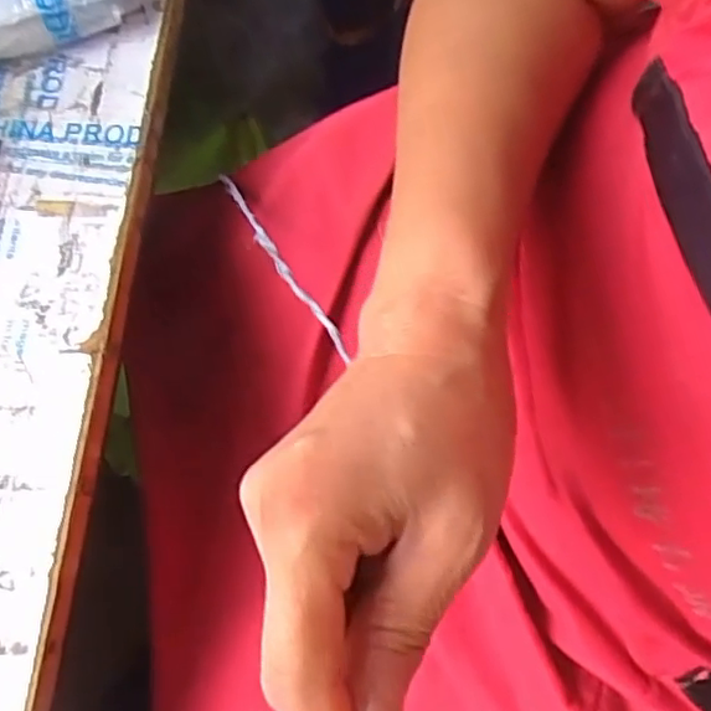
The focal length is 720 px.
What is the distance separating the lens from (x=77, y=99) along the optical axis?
1.427 feet

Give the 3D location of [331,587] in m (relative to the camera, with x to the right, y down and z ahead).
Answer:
(-0.006, 0.058, 0.182)

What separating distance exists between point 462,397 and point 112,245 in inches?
10.95

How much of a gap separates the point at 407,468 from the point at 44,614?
25.6 centimetres

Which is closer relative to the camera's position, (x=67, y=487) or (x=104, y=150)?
(x=67, y=487)

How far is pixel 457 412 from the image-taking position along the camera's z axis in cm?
20.0

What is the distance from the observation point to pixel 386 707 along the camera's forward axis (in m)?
0.19

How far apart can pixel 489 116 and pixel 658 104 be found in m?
0.06

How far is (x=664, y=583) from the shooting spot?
290mm

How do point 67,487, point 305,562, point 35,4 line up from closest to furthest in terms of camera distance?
point 305,562, point 67,487, point 35,4

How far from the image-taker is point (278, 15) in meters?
0.80

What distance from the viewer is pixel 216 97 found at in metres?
0.87

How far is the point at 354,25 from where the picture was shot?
929mm

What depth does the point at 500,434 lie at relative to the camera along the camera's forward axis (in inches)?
8.02

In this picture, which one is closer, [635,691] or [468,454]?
[468,454]

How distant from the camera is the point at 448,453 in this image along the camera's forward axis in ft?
0.64

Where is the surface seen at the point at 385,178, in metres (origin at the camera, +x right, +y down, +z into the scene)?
(0.018, -0.105, 0.426)

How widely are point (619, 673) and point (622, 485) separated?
0.341ft

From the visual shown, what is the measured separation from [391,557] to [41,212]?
323 mm

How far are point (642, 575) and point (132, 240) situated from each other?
31.7cm

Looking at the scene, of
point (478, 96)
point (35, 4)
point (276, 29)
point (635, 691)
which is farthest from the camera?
point (276, 29)

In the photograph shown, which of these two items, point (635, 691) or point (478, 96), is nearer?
point (478, 96)

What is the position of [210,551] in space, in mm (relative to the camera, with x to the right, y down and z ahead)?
(-97, 131, 482)
